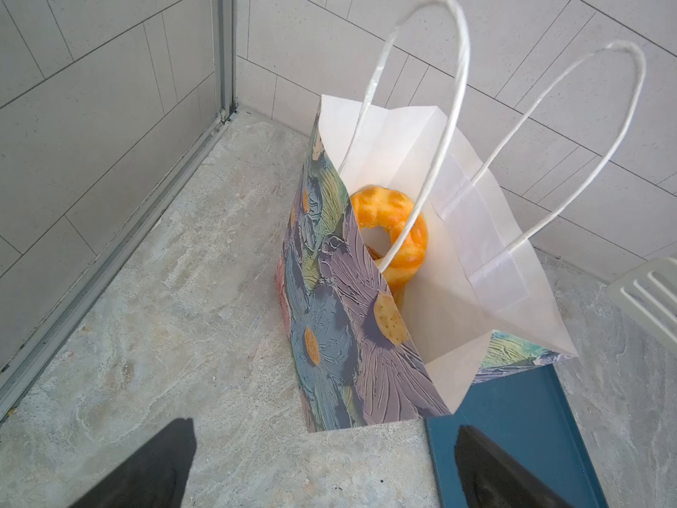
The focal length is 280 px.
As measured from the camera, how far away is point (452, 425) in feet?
1.298

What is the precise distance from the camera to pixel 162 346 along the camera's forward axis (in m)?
0.331

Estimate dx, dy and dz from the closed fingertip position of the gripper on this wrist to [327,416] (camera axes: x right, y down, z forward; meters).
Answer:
(-0.007, 0.095, 0.183)

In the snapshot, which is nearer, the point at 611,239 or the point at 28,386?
the point at 28,386

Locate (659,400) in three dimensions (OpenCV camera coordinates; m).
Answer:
(0.631, 0.269, 0.575)

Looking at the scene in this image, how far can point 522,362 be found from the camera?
18.2 centimetres

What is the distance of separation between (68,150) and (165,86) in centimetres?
17.6

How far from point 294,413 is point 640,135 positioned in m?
0.686

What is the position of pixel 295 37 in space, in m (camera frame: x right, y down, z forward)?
(-0.076, -0.351, 0.512)

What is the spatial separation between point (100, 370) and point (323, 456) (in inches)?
10.72

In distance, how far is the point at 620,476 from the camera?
0.455m

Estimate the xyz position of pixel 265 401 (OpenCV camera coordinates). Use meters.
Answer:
(-0.090, 0.171, 0.339)

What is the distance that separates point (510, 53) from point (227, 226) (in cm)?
50.4

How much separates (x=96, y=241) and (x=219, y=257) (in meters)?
0.168

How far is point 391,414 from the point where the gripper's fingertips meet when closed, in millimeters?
94

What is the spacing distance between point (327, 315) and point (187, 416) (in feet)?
0.705

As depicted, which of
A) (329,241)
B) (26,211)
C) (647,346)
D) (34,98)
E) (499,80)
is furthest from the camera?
(647,346)

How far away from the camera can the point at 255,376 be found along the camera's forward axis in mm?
349

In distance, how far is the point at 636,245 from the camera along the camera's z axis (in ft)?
2.141

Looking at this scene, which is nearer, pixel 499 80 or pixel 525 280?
pixel 525 280

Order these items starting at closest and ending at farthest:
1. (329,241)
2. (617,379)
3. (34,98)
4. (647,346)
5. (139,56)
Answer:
1. (329,241)
2. (34,98)
3. (139,56)
4. (617,379)
5. (647,346)

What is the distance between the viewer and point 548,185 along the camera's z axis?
23.73 inches

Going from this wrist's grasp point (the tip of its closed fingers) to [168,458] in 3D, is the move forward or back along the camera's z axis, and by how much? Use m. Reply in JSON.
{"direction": "back", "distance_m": 0.019}

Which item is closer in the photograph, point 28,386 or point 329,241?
point 329,241

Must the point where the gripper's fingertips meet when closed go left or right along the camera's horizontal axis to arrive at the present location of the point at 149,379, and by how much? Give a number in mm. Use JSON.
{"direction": "left", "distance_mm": 212}

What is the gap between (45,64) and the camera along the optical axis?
0.864ft

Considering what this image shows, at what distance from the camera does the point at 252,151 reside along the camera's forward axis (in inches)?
21.20
